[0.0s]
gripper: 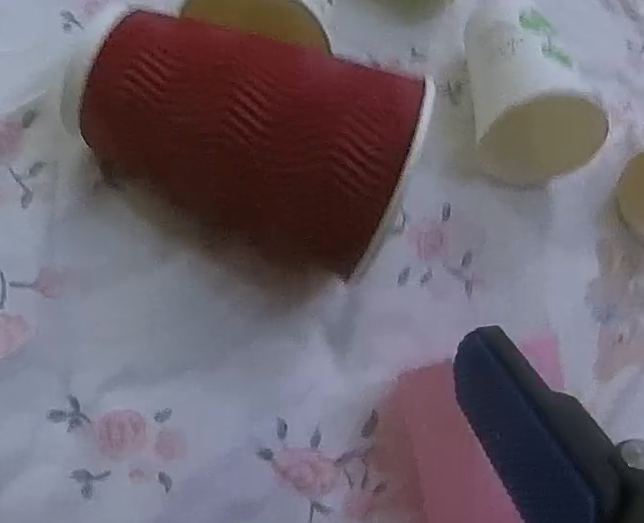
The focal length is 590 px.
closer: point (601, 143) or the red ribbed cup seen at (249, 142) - the red ribbed cup seen at (249, 142)
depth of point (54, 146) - 226 millimeters
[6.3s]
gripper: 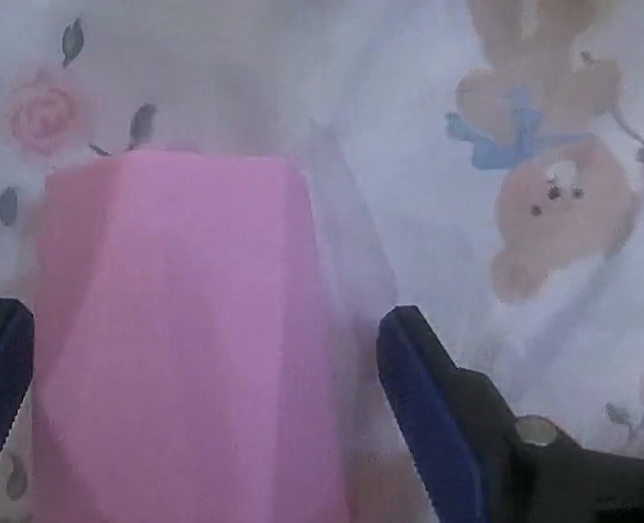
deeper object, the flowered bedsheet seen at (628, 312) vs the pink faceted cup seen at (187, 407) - the flowered bedsheet
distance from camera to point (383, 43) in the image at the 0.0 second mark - 308 millimeters
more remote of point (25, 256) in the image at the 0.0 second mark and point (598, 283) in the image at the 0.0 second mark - point (598, 283) in the image at the 0.0 second mark
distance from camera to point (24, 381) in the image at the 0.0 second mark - 196 millimeters
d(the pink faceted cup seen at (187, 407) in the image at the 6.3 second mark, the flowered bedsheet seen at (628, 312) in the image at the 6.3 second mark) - 115 millimeters
